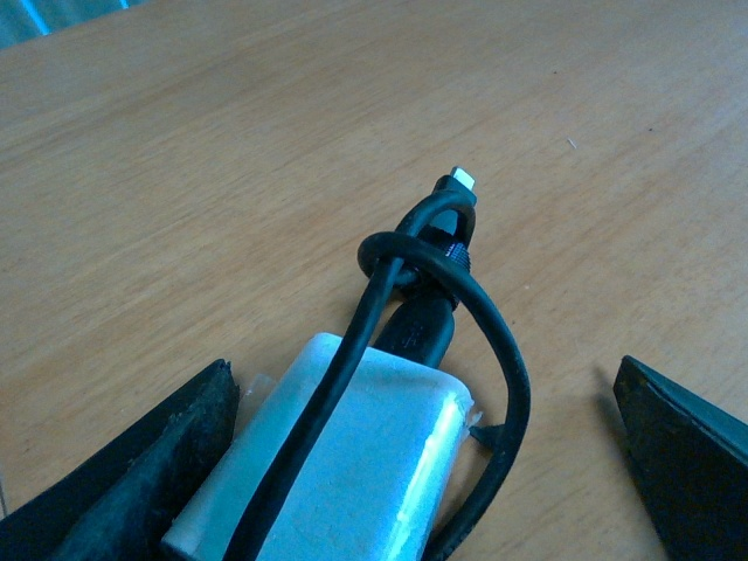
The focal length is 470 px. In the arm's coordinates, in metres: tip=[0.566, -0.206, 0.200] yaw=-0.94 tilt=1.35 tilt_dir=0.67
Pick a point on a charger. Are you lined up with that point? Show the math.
Charger: pixel (374, 468)
Going straight down, the gripper lands at: (414, 385)
Error right in the image ≈ -0.008 m
Error up in the image ≈ -0.023 m
Image right, in the arm's axes = (cos(yaw), sin(yaw)) = (cos(-0.94), sin(-0.94)) = (0.590, -0.808)
Image up, in the arm's axes = (-sin(yaw), cos(yaw)) = (0.808, 0.590)
Move = error right × image right + error up × image up = -0.008 × (0.590, -0.808) + (-0.023) × (0.808, 0.590) = (-0.023, -0.007) m
Target = tip + move = (0.566, -0.206) + (-0.023, -0.007) = (0.543, -0.213) m
Length of the move = √((-0.023)² + (-0.007)²) = 0.024 m
Lined up (within 0.02 m)? 0.024 ≥ 0.02, so no
